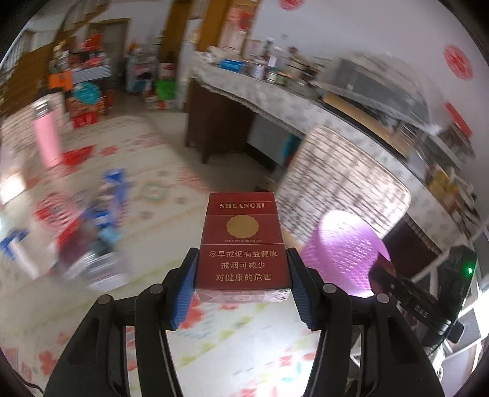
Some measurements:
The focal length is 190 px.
true width of the red box at (241, 266) - 0.051 m.
the red box at (241, 266) depth - 0.104 m.
